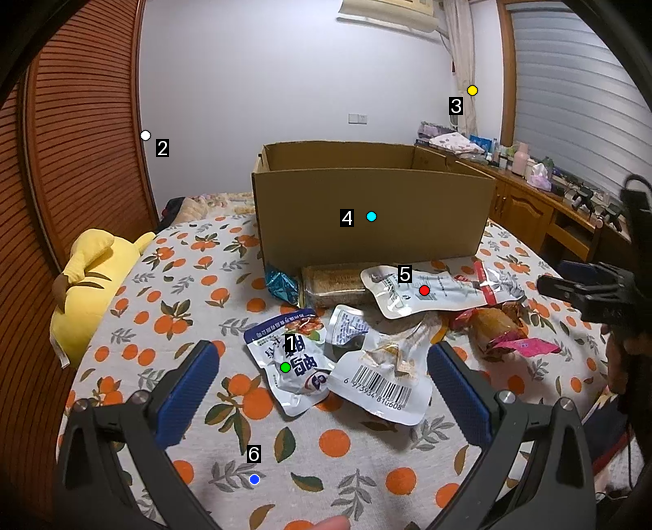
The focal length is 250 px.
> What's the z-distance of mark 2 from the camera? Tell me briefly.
149.3 cm from the camera.
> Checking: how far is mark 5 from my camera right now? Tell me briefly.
It's 21.9 cm away.
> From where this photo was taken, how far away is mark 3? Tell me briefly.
I'd say 144.8 cm.
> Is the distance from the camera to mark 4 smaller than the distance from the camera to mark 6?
no
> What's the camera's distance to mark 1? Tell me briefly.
Mark 1 sits about 17.2 cm away.
